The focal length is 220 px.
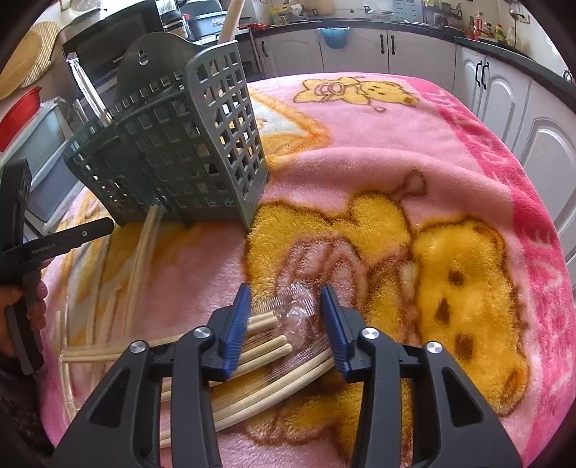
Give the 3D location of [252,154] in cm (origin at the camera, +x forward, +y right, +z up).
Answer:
(15.8, -2.5, 6.2)

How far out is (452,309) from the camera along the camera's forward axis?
0.10 metres

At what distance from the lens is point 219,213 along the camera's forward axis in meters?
0.16

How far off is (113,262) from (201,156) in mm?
158

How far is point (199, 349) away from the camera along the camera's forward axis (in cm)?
6.8

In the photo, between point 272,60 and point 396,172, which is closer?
point 396,172

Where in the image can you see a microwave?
(108, 47)

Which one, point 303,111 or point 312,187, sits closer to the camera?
point 312,187

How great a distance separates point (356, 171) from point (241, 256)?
0.11 m

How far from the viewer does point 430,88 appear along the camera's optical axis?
0.996 feet

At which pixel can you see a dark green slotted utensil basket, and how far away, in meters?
(180, 151), 0.111 meters

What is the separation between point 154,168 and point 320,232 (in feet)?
0.40

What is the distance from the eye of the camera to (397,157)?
160 millimetres

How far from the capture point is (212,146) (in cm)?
10.8

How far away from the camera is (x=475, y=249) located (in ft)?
0.37

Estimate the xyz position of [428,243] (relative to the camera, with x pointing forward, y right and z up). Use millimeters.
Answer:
(125, 95, -5)

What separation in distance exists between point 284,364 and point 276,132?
9.31 inches

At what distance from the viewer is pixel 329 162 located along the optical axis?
175mm

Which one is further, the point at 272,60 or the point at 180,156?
the point at 272,60
